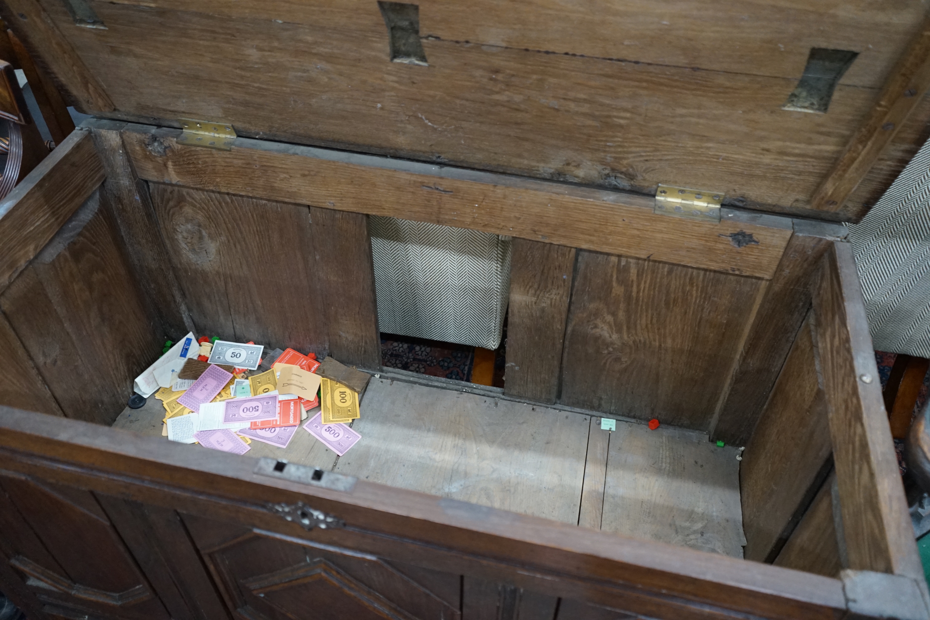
Question: Measure the grey 50 banknote located at (236, 354) for me, longest side.
Answer: Approx. 0.09 metres

Question: depth from camera for the purple 500 banknote located at (270, 435)
Answer: Approx. 1.69 metres

Question: Tell which of the pile of monopoly money and the purple 500 banknote located at (270, 435) is physically bigger.
Answer: The pile of monopoly money

Question: Depth estimate for the oak plank located at (458, 200), please.
Answer: Approx. 1.52 metres

